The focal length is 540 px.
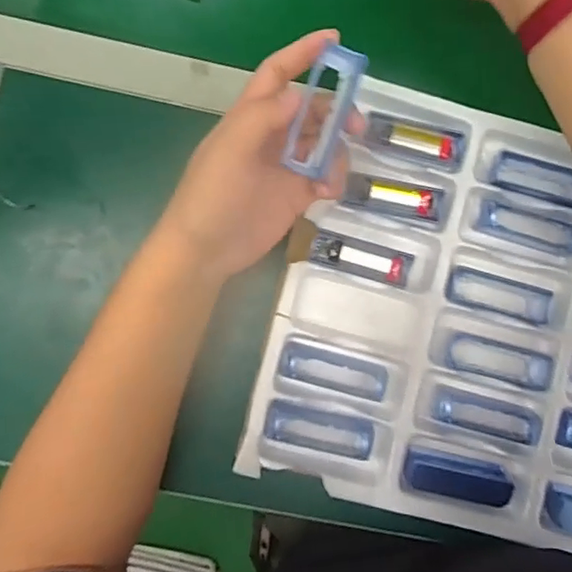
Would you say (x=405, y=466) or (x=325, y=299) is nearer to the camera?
(x=405, y=466)

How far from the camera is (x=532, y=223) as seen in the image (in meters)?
0.417

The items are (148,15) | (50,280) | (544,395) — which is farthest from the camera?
(148,15)

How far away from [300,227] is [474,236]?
5.60 inches

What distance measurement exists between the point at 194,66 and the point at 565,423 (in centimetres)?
41.0

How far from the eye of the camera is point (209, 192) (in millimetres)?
312

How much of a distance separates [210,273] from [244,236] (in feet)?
0.106

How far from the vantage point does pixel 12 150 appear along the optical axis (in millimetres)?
448

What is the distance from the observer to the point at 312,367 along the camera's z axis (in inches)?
16.24

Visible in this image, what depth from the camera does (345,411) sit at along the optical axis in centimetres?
42.4

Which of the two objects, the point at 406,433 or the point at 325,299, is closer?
the point at 406,433

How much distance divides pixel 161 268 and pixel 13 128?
0.215 meters

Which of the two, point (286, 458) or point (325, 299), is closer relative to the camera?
point (286, 458)

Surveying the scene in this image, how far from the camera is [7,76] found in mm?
443

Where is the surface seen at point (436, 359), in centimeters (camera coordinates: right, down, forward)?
(12.2, 5.6, 42.5)

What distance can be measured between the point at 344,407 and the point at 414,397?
5.5 centimetres

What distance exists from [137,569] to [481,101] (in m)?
1.032

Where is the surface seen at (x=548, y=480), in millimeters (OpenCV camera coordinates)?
(211, 151, 424)

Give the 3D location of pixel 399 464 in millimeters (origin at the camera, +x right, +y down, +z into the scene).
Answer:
(90, 133, 417)

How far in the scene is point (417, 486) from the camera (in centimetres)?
41.2

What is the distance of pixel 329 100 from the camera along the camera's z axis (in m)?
0.329

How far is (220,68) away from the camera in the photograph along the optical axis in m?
0.441

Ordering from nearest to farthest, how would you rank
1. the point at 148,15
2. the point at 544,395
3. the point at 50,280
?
the point at 544,395
the point at 50,280
the point at 148,15
